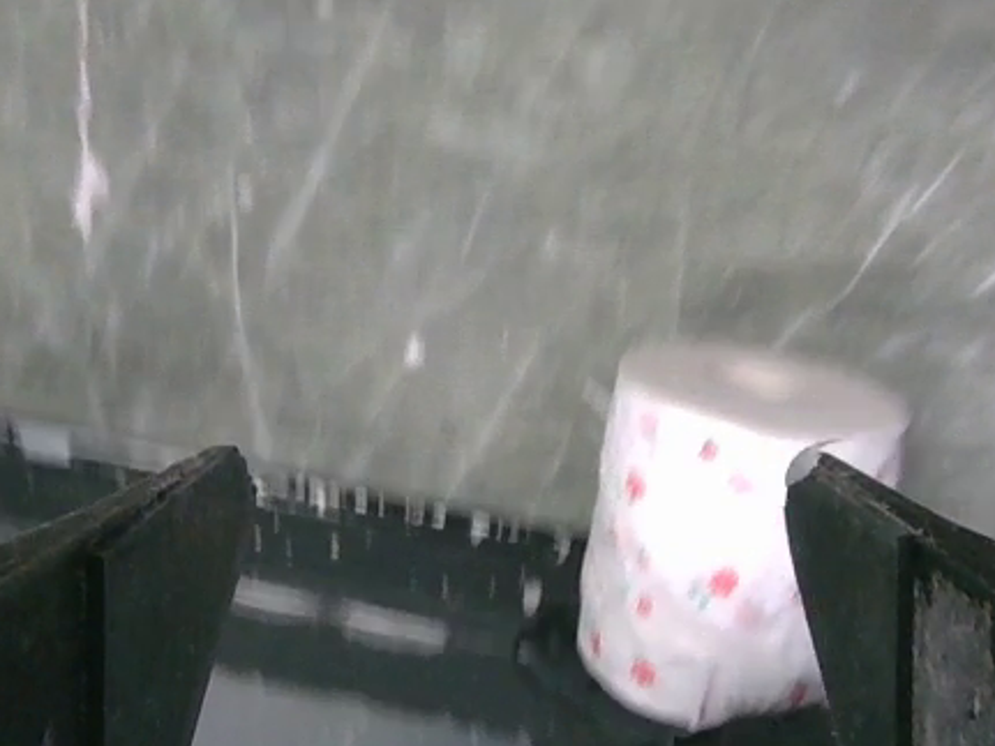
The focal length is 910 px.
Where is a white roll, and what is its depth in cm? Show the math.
Pixel: (698, 640)
Opposite edges: (699, 728), (771, 354)
Size in pixels = √((771 − 699)² + (728 − 354)²) = 381 px
Real size ≈ 14.1 cm
Distance from the camera = focal length × real size ÷ size in pixels = 910 × 14.1 ÷ 381 = 33.7 cm
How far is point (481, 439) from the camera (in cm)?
42.5
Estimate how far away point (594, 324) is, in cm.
40.2
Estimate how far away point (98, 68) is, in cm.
41.6
